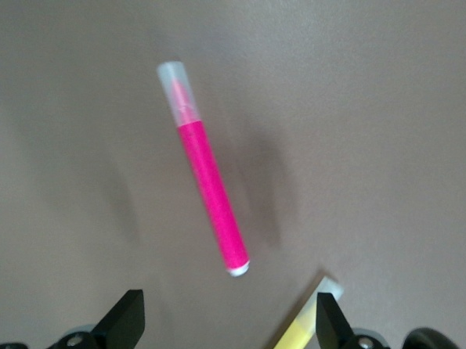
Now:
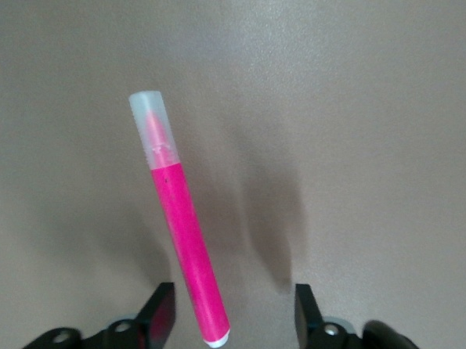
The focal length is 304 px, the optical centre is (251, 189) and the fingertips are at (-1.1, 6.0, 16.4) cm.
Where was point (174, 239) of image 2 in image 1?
[198, 182]
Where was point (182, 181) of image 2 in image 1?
[204, 136]
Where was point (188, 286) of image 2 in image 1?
[212, 222]
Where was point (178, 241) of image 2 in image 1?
[202, 185]
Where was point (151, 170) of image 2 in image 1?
[176, 128]
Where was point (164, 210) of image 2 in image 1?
[188, 158]
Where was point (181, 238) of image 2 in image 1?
[205, 181]
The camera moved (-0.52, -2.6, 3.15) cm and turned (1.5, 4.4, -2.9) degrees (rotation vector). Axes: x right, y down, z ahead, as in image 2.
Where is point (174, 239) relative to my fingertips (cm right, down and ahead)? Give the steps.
In image 1: (198, 182)
Lens distortion: small
With the camera's turn undone = (198, 182) rotated by (-1.5, -4.4, 2.9) degrees = (174, 187)
Parallax in y = 187 − 239 = -52 px
Pixels from centre = 187 − 189 = -2 px
Depth = (focal length × move down − pixels from centre × move ahead) ÷ parallax = (304 × (-2.6) − (-2) × 3.15) ÷ (-52) = (-790.4 − (-6.3)) ÷ (-52) = -784.1 ÷ (-52) = 15.1 cm
Right of the camera = (x − centre x) × depth ÷ focal length = (174 − 251) × 15.1 ÷ 304 = -3.8 cm
Down from the camera = (y − centre y) × depth ÷ focal length = (239 − 189) × 15.1 ÷ 304 = 2.5 cm
From the fingertips = (right, down, depth) − fingertips = (-3.8, 2.5, 15.1) − (-1.1, 6.0, 16.4) = (-2.7, -3.5, -1.3) cm
Between the fingers? no
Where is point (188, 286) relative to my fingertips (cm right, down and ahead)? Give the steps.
In image 1: (212, 222)
Lens distortion: small
With the camera's turn undone = (212, 222) rotated by (-1.5, -4.4, 2.9) degrees = (186, 228)
Parallax in y = 228 − 286 = -58 px
Pixels from centre = 228 − 189 = 39 px
Depth = (focal length × move down − pixels from centre × move ahead) ÷ parallax = (304 × (-2.6) − 39 × 3.15) ÷ (-58) = (-790.4 − 122.85) ÷ (-58) = -913.25 ÷ (-58) = 15.7 cm
Right of the camera = (x − centre x) × depth ÷ focal length = (188 − 251) × 15.7 ÷ 304 = -3.3 cm
Down from the camera = (y − centre y) × depth ÷ focal length = (286 − 189) × 15.7 ÷ 304 = 5.0 cm
From the fingertips = (right, down, depth) − fingertips = (-3.3, 5.0, 15.7) − (-1.1, 6.0, 16.4) = (-2.2, -1.0, -0.7) cm
Between the fingers? maybe
